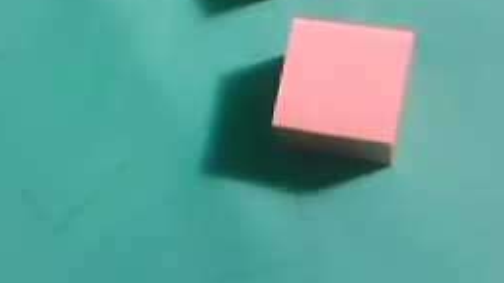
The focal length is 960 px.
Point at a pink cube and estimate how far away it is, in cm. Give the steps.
Position in the image: (342, 80)
Edges: (282, 76), (404, 98)
Size in the image = sqrt((404 - 282)^2 + (98 - 76)^2) = 124 px
Physical size: about 3.0 cm
Distance from the camera = focal length * physical size / size in the image = 960 * 3.0 / 124 = 23.2 cm
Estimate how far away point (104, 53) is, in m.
0.285
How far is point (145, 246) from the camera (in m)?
0.270
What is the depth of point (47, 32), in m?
0.292
